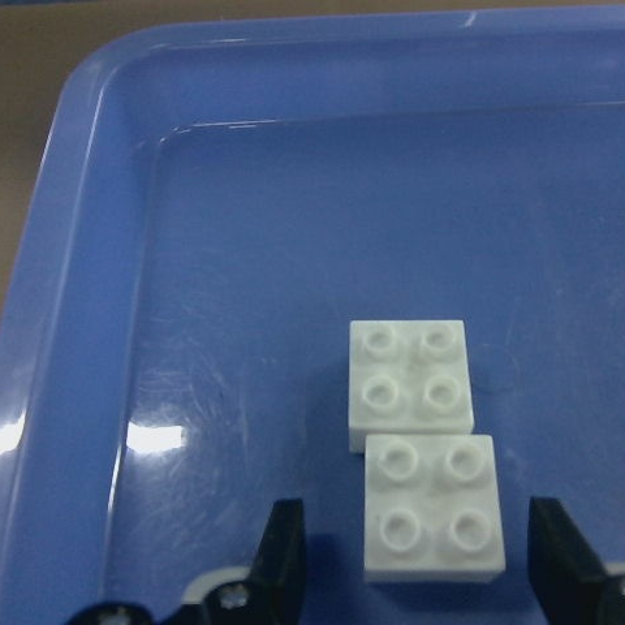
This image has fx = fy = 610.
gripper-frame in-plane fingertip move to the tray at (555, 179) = 5.7 centimeters to the right, then 10.0 centimeters up
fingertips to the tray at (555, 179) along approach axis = 7.7 centimeters
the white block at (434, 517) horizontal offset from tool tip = 0.3 centimeters to the right
